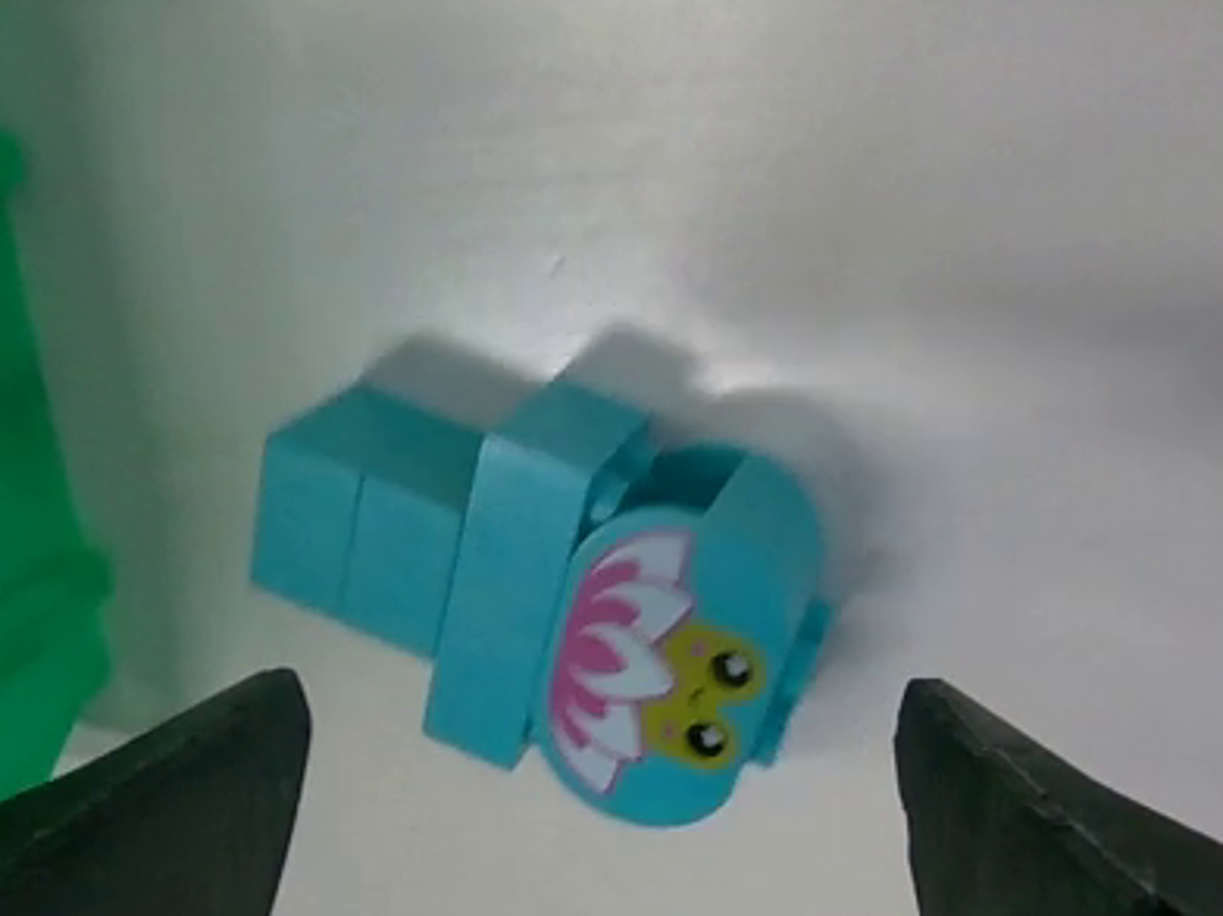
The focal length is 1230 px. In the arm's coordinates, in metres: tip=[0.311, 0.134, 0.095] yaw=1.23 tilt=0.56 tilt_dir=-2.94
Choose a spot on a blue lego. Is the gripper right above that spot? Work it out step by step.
Blue lego: at (611, 601)
Spot straight below the gripper: (697, 565)
Error right in the picture: about -0.013 m
Error up in the picture: about -0.008 m
Picture right, in the arm's axes = (cos(yaw), sin(yaw)) = (cos(1.23), sin(1.23)) = (0.334, 0.942)
Picture up, in the arm's axes = (-sin(yaw), cos(yaw)) = (-0.942, 0.334)
Move = error right * picture right + error up * picture up = -0.013 * (0.334, 0.942) + (-0.008) * (-0.942, 0.334) = (0.003, -0.015) m
Target = tip + move = (0.311, 0.134) + (0.003, -0.015) = (0.314, 0.119) m
Distance to move = sqrt(0.003^2 + (-0.015)^2) = 0.015 m
Lined up (within 0.02 m)? 0.015 < 0.02, so yes
